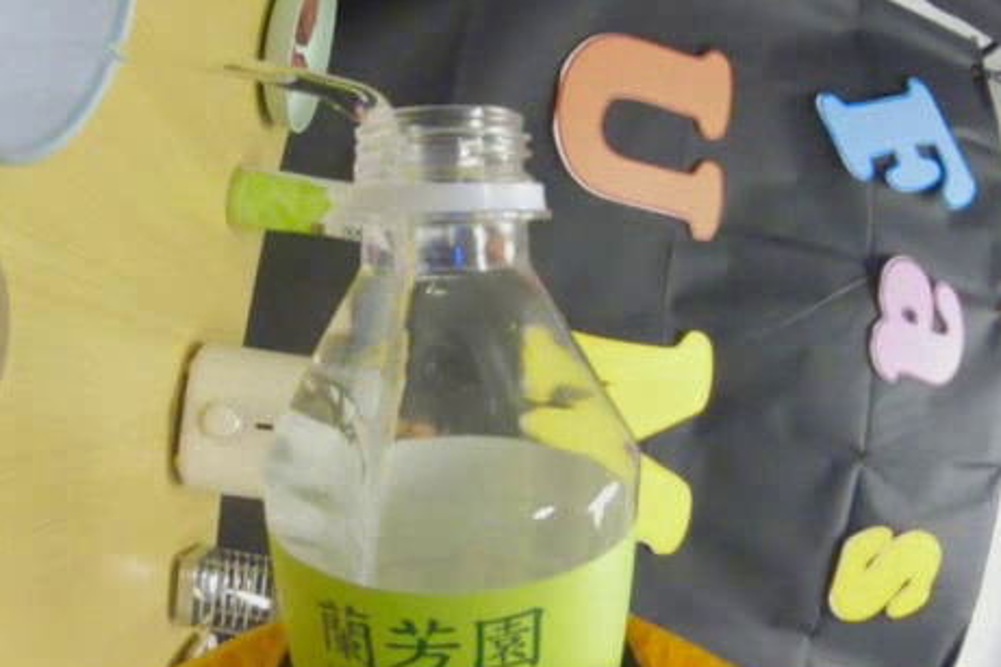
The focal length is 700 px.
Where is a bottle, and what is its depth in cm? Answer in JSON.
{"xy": [454, 466], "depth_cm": 9.5}
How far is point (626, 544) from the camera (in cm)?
10.4
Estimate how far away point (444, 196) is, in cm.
10.3
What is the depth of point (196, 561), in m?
0.54
